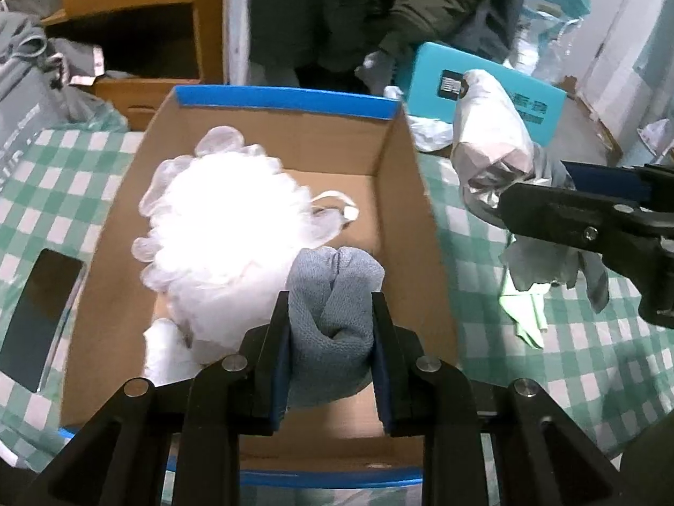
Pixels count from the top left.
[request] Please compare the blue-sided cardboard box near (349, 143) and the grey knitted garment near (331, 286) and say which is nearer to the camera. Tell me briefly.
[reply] The grey knitted garment, it seems.
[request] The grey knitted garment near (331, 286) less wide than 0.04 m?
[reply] Yes.
